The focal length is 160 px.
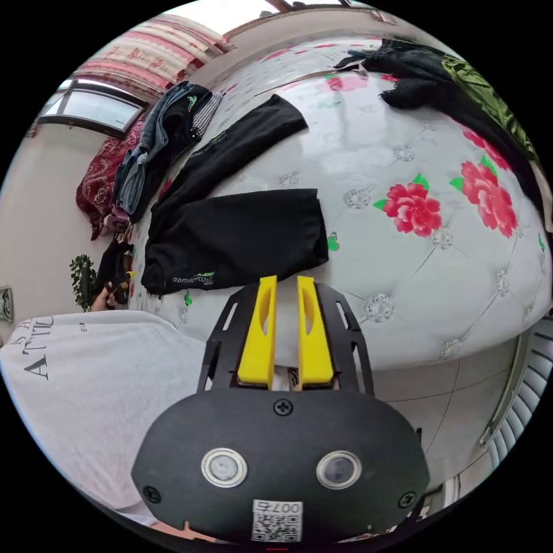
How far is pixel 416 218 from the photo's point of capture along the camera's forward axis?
15.7 cm

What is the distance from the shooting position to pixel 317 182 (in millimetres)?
230

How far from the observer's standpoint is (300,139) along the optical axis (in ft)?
0.820

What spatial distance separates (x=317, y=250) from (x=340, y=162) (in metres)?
0.161

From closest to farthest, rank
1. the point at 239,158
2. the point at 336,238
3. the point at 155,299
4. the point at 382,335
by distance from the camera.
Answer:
the point at 382,335 → the point at 336,238 → the point at 239,158 → the point at 155,299

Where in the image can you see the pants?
[235, 242]

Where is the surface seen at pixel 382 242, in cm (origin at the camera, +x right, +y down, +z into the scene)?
(13.6, -5.1, 18.0)

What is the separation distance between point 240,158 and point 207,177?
3.72 inches

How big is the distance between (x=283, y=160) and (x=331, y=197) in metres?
0.139

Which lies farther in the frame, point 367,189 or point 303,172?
point 303,172

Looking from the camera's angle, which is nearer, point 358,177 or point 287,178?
point 358,177

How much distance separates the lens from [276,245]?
24.4cm

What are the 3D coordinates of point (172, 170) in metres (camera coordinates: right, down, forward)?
(-0.530, -0.561, 0.599)

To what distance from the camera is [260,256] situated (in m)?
0.254

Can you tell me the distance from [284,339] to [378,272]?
162 millimetres

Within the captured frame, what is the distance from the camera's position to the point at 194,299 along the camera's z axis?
359 mm

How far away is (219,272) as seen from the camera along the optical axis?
0.302 m

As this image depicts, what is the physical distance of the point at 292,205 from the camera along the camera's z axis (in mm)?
230
